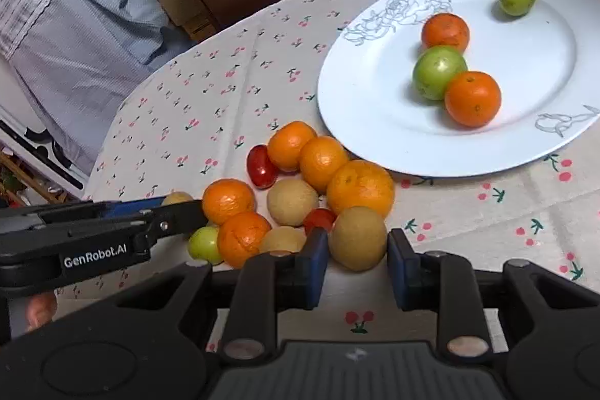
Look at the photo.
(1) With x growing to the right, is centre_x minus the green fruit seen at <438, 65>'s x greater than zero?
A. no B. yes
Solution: A
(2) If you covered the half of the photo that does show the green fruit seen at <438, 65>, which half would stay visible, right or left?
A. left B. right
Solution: A
